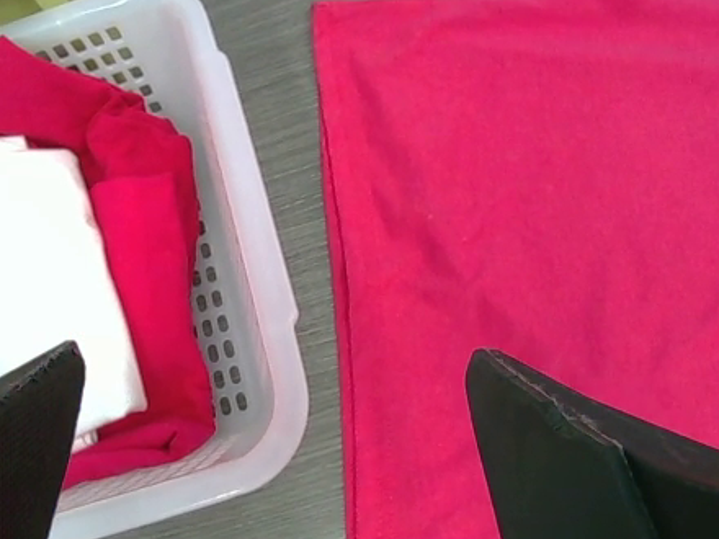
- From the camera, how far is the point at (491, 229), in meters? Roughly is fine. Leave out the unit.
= 0.38
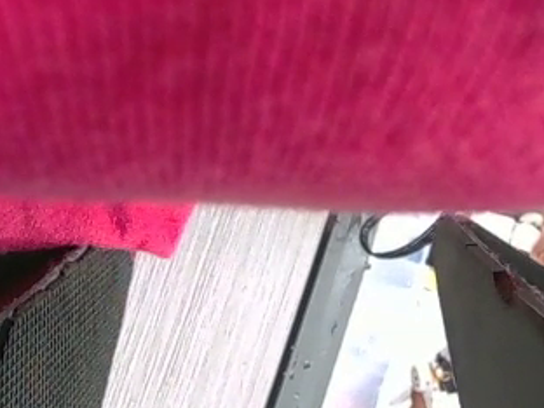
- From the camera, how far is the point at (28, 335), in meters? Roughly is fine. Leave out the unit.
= 0.10
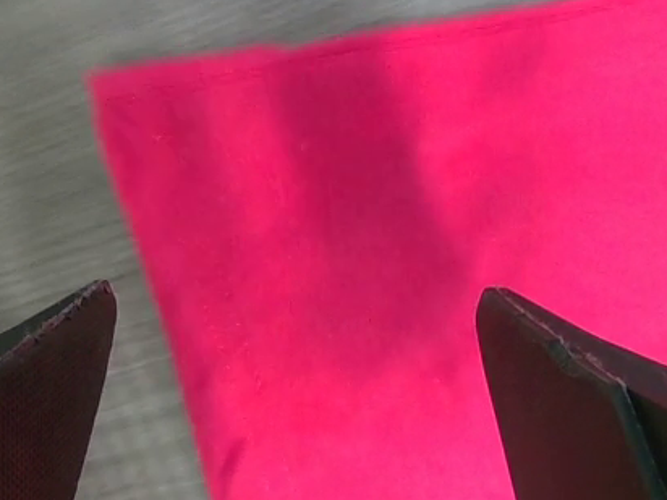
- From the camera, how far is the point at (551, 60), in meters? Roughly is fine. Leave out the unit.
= 0.15
